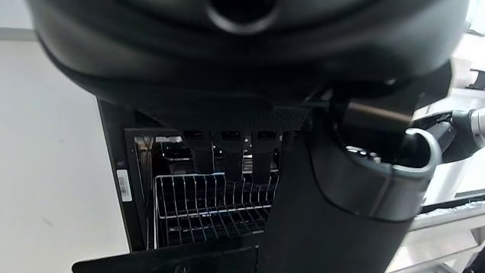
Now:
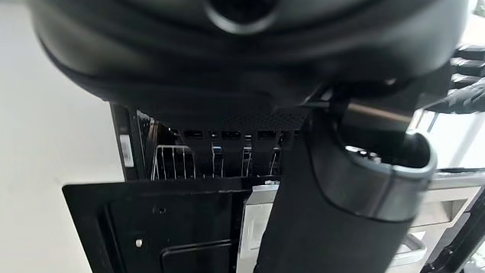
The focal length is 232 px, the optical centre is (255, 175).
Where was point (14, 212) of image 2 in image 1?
out of view
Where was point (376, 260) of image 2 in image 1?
on the gripper
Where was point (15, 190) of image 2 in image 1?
out of view
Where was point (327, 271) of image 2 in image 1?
on the gripper
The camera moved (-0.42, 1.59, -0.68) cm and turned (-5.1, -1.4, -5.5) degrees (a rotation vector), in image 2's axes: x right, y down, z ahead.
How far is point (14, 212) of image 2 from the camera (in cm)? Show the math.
In image 1: out of view, so can't triangulate
Depth by eye ≈ 43.1 cm
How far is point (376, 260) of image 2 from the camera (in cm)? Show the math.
In image 1: it moves with the camera, so can't triangulate
Depth by eye ≈ 6.2 cm
